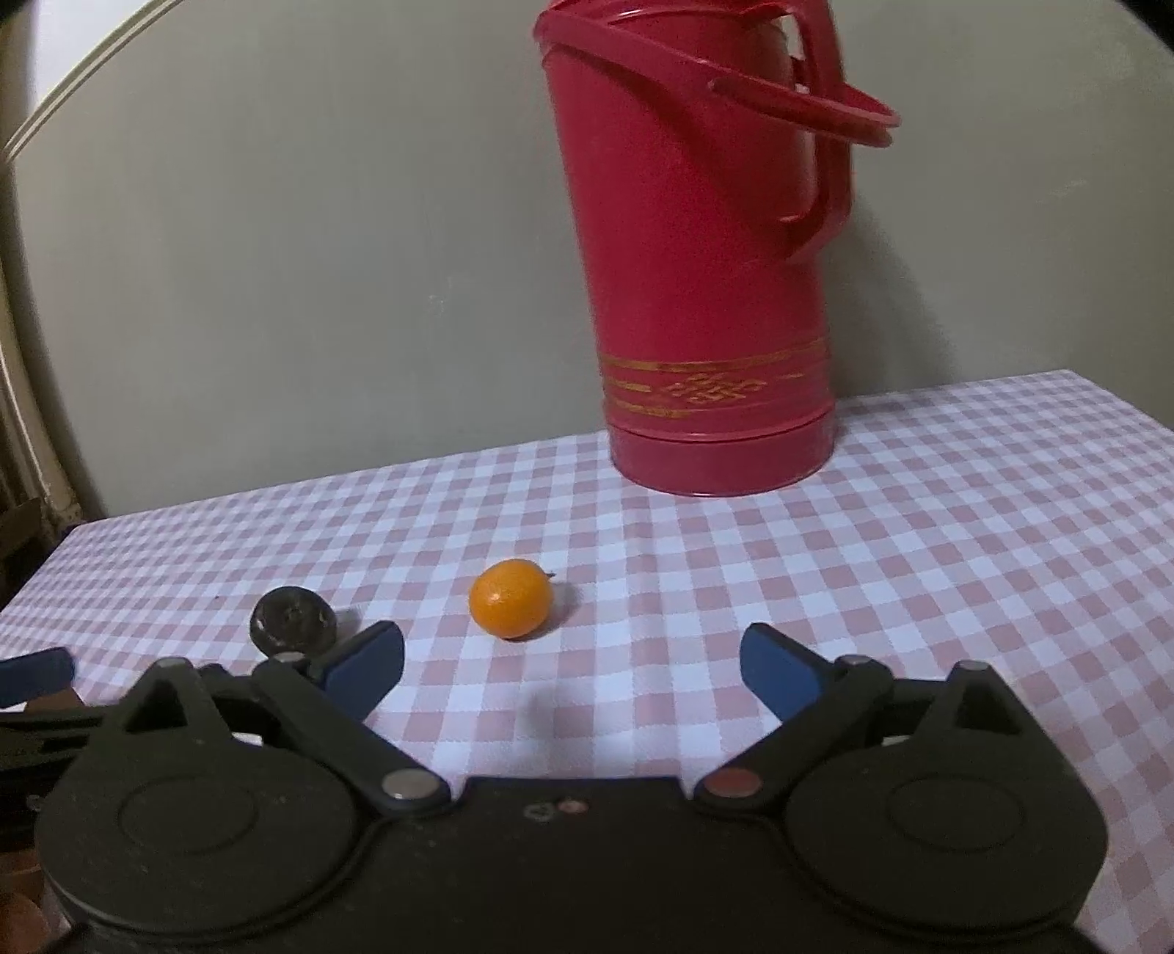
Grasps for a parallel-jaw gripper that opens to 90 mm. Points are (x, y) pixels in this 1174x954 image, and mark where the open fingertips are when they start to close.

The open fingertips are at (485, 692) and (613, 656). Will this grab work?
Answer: No

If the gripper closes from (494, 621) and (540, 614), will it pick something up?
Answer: No

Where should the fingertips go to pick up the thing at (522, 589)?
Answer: [[460, 630], [574, 605]]

